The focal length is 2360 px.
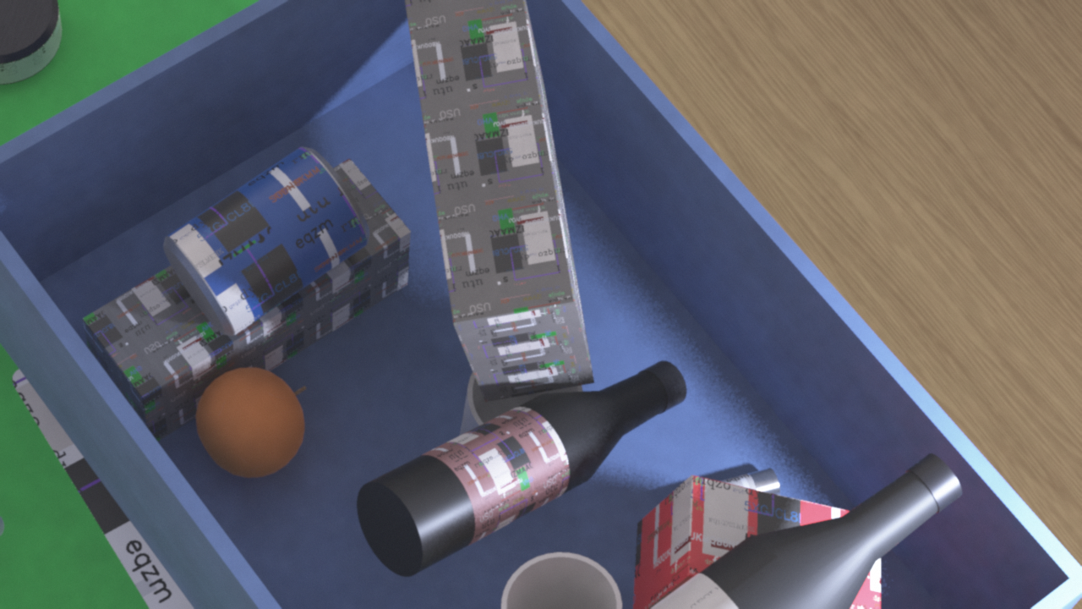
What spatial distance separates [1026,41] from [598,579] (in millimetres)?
1433

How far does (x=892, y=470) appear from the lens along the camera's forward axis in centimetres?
148.6

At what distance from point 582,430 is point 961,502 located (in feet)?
0.767

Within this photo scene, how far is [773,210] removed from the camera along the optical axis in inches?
98.76

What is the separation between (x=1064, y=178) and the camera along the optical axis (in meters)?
2.562

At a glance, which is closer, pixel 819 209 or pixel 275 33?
pixel 275 33

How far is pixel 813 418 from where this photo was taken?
1.540 meters

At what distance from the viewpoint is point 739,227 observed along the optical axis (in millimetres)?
1481

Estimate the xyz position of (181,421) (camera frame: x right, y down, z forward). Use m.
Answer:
(-0.233, 0.076, 1.530)

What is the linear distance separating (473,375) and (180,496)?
232mm

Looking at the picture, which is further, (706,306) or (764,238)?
(706,306)

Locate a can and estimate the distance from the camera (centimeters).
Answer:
(267, 240), 143.9 centimeters

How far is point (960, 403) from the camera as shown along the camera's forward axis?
2.426 meters

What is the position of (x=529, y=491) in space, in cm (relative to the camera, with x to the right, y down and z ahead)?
(-0.7, 11.1, 139.8)

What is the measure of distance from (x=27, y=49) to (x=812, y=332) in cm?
57.4

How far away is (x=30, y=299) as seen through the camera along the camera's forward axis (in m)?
1.385

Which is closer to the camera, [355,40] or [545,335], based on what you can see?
[545,335]

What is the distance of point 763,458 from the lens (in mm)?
1569
